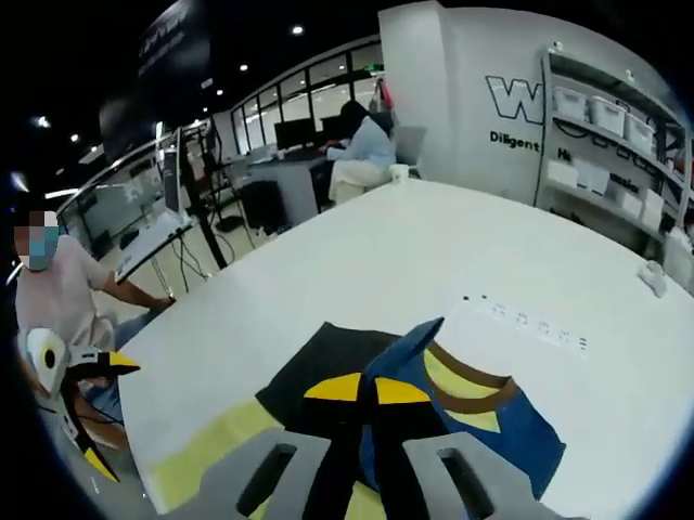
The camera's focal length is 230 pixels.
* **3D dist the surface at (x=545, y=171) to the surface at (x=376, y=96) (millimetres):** 1765
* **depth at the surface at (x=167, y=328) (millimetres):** 335
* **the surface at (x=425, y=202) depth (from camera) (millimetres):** 686
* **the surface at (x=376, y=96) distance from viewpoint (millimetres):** 1878
